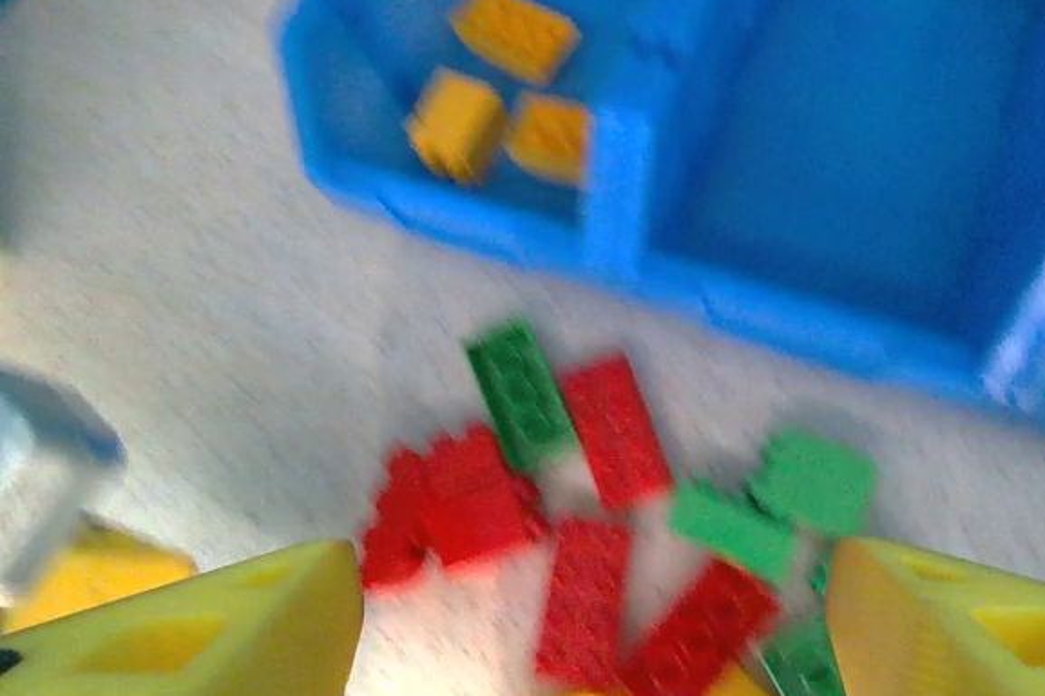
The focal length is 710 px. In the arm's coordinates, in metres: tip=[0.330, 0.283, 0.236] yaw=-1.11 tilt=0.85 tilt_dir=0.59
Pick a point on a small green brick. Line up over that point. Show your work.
Small green brick: pixel (513, 372)
Going straight down, the gripper lands at: (670, 591)
Error right in the picture ~ -0.064 m
Error up in the picture ~ 0.091 m
Picture right, in the arm's axes = (cos(yaw), sin(yaw)) = (cos(-1.11), sin(-1.11)) = (0.445, -0.896)
Picture up, in the arm's axes = (-sin(yaw), cos(yaw)) = (0.896, 0.445)
Move = error right * picture right + error up * picture up = -0.064 * (0.445, -0.896) + 0.091 * (0.896, 0.445) = (0.053, 0.098) m
Target = tip + move = (0.330, 0.283) + (0.053, 0.098) = (0.383, 0.381) m
Distance to move = sqrt(0.053**2 + 0.098**2) = 0.111 m
Lined up already (within 0.02 m)? 0.111 >= 0.02, so no
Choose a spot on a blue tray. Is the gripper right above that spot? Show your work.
Blue tray: pixel (872, 87)
Going straight down, the gripper lands at: (670, 591)
Error right in the picture ~ 0.112 m
Error up in the picture ~ 0.233 m
Picture right, in the arm's axes = (cos(yaw), sin(yaw)) = (cos(-1.11), sin(-1.11)) = (0.445, -0.896)
Picture up, in the arm's axes = (-sin(yaw), cos(yaw)) = (0.896, 0.445)
Move = error right * picture right + error up * picture up = 0.112 * (0.445, -0.896) + 0.233 * (0.896, 0.445) = (0.259, 0.003) m
Target = tip + move = (0.330, 0.283) + (0.259, 0.003) = (0.589, 0.286) m
Distance to move = sqrt(0.259**2 + 0.003**2) = 0.259 m
Lined up (within 0.02 m)? 0.259 >= 0.02, so no
